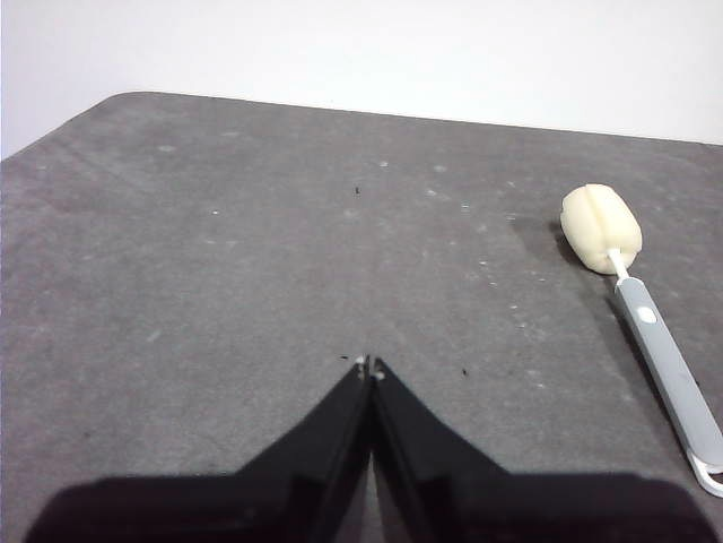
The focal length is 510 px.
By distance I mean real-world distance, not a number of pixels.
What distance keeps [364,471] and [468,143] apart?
60.2 centimetres

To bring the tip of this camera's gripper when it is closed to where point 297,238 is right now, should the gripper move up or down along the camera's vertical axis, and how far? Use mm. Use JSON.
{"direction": "up", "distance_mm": 58}

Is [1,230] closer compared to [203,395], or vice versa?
[203,395]

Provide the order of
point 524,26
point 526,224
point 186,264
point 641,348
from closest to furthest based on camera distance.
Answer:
point 641,348 → point 186,264 → point 526,224 → point 524,26

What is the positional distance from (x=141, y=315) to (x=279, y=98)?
0.478 m

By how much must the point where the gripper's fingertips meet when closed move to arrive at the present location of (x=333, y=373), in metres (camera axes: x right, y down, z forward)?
(-0.022, 0.028, 0.169)

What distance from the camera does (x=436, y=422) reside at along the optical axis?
96mm

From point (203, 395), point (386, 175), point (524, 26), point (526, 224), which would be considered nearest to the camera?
point (203, 395)

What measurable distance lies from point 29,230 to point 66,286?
0.090m

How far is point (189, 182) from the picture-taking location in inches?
19.28

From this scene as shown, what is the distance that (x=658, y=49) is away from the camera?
2.270 feet

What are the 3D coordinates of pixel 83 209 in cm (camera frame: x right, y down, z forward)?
(-23.8, -5.2, 42.8)

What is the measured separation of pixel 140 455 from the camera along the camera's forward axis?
238 millimetres

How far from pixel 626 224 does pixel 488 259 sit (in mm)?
108

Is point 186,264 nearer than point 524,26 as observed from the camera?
Yes

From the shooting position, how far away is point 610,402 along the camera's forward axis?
291mm

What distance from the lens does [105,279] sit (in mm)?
349

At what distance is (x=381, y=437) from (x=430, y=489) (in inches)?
1.49

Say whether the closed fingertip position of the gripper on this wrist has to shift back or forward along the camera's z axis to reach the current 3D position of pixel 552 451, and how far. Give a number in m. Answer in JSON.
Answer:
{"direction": "forward", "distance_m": 0.135}

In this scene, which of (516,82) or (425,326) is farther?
(516,82)

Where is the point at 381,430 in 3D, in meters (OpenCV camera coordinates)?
(0.002, 0.031, 0.102)

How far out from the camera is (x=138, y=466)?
23.3 centimetres

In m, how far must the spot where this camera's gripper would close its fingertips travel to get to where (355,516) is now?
0.027

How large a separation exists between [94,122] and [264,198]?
11.30 inches

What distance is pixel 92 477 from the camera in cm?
22.6

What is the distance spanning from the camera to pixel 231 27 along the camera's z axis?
66.7 cm

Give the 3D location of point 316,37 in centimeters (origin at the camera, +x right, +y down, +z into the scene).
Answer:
(-7.0, -30.8, 67.6)
